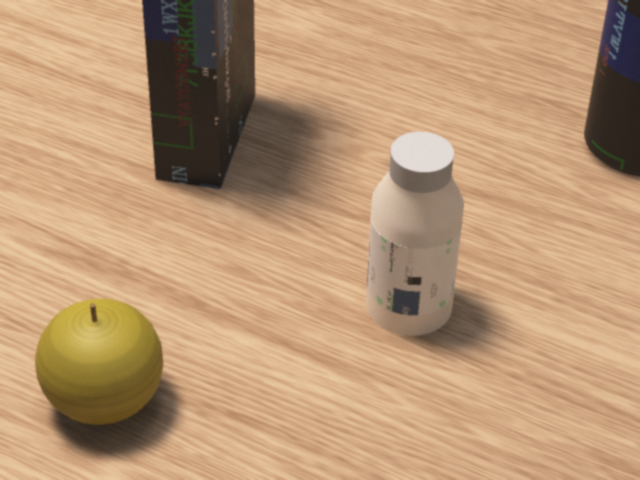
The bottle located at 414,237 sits 70.0 centimeters from the camera.
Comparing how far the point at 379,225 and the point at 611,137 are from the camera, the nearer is the point at 379,225.
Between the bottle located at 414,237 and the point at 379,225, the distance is 1.9 centimeters.
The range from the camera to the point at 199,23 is 75.1 centimeters.
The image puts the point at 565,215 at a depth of 81.6 centimeters.
